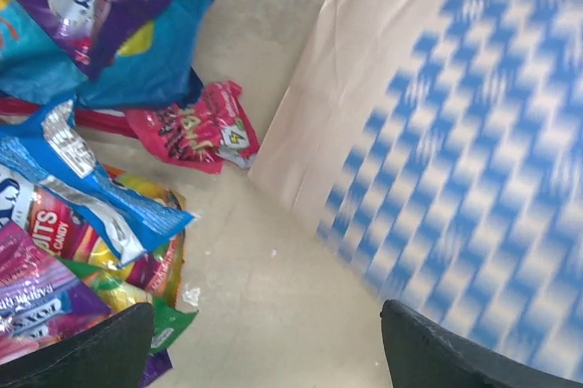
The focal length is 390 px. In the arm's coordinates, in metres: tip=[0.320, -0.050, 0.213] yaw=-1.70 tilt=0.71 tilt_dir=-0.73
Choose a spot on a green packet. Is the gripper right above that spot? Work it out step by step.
Green packet: pixel (115, 292)
Going straight down, the gripper lands at: (182, 228)
Error right in the image ~ -0.048 m
Error up in the image ~ -0.042 m
Image right, in the arm's axes = (cos(yaw), sin(yaw)) = (cos(-1.70), sin(-1.70)) = (-0.129, -0.992)
Image up, in the arm's axes = (-sin(yaw), cos(yaw)) = (0.992, -0.129)
Move = error right * image right + error up * image up = -0.048 * (-0.129, -0.992) + (-0.042) * (0.992, -0.129) = (-0.035, 0.053) m
Target = tip + move = (0.320, -0.050) + (-0.035, 0.053) = (0.285, 0.003) m
Length of the move = sqrt((-0.035)**2 + 0.053**2) = 0.064 m
Lined up (within 0.02 m)? 0.064 >= 0.02, so no
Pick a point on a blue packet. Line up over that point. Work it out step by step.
Blue packet: pixel (43, 148)
Going straight down, the gripper lands at: (182, 228)
Error right in the image ~ -0.076 m
Error up in the image ~ 0.057 m
Image right, in the arm's axes = (cos(yaw), sin(yaw)) = (cos(-1.70), sin(-1.70)) = (-0.129, -0.992)
Image up, in the arm's axes = (-sin(yaw), cos(yaw)) = (0.992, -0.129)
Move = error right * image right + error up * image up = -0.076 * (-0.129, -0.992) + 0.057 * (0.992, -0.129) = (0.066, 0.068) m
Target = tip + move = (0.320, -0.050) + (0.066, 0.068) = (0.386, 0.018) m
Length of the move = sqrt(0.066**2 + 0.068**2) = 0.095 m
Lined up before the move (within 0.02 m)? 0.095 >= 0.02, so no
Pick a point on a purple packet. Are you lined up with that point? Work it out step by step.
Purple packet: pixel (159, 364)
Going straight down, the gripper lands at: (182, 228)
Error right in the image ~ -0.026 m
Error up in the image ~ -0.096 m
Image right, in the arm's axes = (cos(yaw), sin(yaw)) = (cos(-1.70), sin(-1.70)) = (-0.129, -0.992)
Image up, in the arm's axes = (-sin(yaw), cos(yaw)) = (0.992, -0.129)
Move = error right * image right + error up * image up = -0.026 * (-0.129, -0.992) + (-0.096) * (0.992, -0.129) = (-0.092, 0.038) m
Target = tip + move = (0.320, -0.050) + (-0.092, 0.038) = (0.228, -0.012) m
Length of the move = sqrt((-0.092)**2 + 0.038**2) = 0.100 m
Lined up (within 0.02 m)? 0.100 >= 0.02, so no
